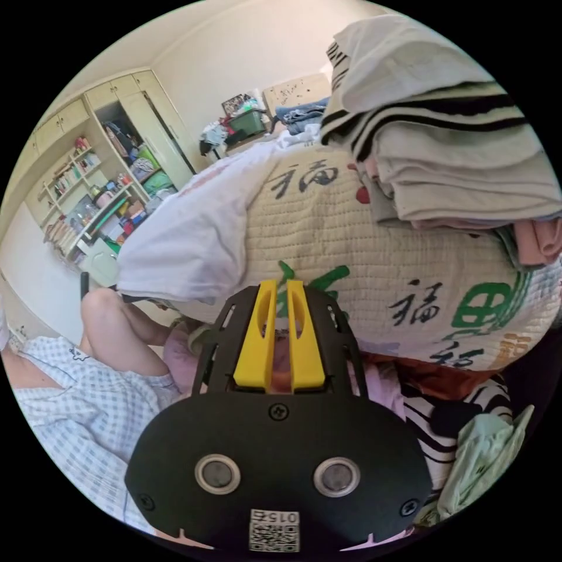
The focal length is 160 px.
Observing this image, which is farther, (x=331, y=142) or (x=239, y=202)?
(x=239, y=202)

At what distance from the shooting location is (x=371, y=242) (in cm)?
15.7

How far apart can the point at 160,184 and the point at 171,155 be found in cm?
57.6

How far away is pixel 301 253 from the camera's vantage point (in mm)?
192

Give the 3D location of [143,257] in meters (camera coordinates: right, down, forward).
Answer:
(-0.300, -0.058, 0.278)

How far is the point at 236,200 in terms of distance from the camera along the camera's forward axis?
0.233 metres

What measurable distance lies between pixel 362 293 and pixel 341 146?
6.08 inches

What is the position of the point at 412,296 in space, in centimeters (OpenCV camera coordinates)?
(15.0, 1.3, 15.5)

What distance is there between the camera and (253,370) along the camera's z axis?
6.2cm

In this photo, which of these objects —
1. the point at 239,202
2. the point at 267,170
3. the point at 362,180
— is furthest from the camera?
the point at 267,170

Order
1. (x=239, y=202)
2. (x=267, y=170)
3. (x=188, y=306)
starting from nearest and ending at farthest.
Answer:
(x=239, y=202), (x=267, y=170), (x=188, y=306)

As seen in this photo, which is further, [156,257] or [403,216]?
[156,257]

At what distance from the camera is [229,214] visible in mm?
224

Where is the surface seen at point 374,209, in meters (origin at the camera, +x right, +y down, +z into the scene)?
(0.096, -0.078, 0.146)

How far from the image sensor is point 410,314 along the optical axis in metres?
0.167

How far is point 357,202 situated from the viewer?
16.0 centimetres

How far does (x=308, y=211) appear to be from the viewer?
0.185 meters

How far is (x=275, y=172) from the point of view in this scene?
0.265 meters

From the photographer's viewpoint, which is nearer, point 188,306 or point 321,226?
point 321,226

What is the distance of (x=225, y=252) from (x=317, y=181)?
164mm

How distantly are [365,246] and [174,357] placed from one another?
74.1 cm

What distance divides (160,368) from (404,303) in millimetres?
765

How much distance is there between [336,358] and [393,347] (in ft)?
0.918
